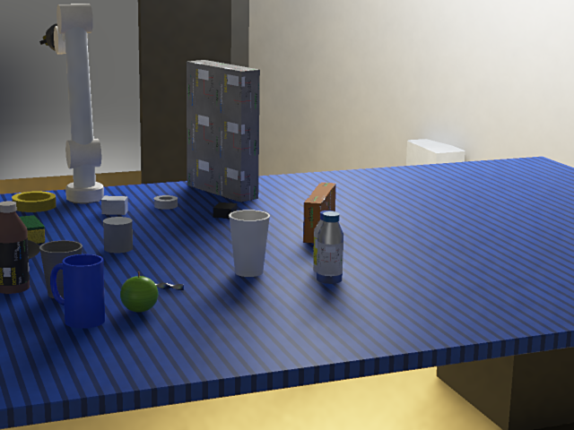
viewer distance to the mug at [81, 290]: 1.7 meters.
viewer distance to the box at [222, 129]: 2.6 meters.
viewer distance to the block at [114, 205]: 2.4 meters.
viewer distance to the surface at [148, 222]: 2.4 meters.
